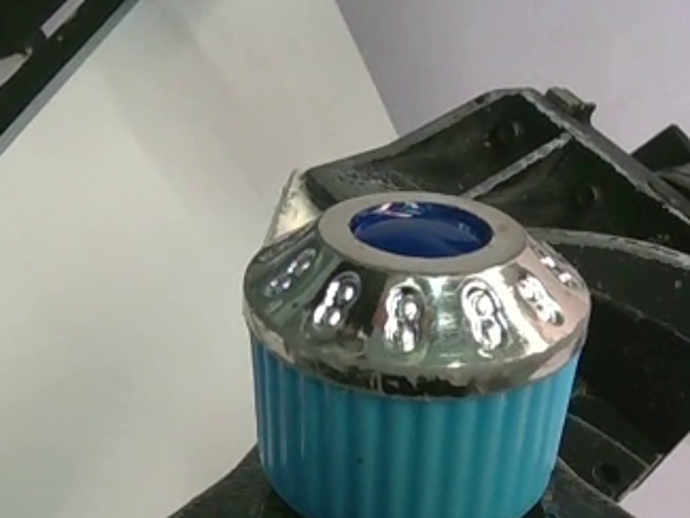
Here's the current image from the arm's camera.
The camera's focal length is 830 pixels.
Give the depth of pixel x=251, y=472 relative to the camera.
It's about 10.9 cm away.
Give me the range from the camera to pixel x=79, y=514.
Close to 43.0 cm.
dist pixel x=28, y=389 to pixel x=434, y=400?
Around 38.0 cm, point to point.
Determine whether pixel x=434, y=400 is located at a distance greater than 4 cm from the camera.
yes
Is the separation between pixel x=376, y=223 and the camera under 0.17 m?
yes
